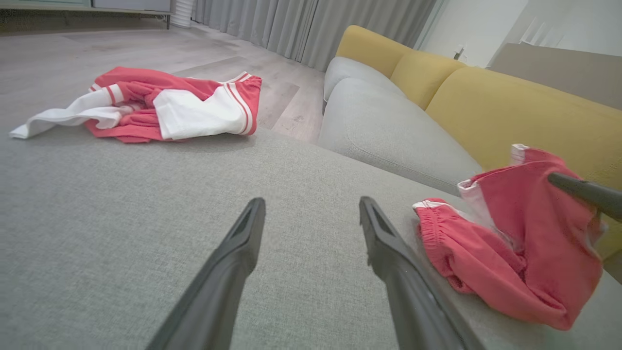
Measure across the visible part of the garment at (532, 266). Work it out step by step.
Physical span ≈ 16.7 cm
Endpoints: (478, 175), (569, 328)
Span in the image = √((569 − 478)² + (328 − 175)²) = 178 px
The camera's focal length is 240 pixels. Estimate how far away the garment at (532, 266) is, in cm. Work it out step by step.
Distance from the camera = focal length × physical span / span in the image = 240 × 16.7 / 178 = 22.5 cm
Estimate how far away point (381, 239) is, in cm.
8.0
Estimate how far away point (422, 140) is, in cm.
74.3
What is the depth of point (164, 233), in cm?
19.2
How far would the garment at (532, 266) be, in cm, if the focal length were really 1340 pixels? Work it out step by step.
Distance from the camera = focal length × physical span / span in the image = 1340 × 16.7 / 178 = 125.7 cm
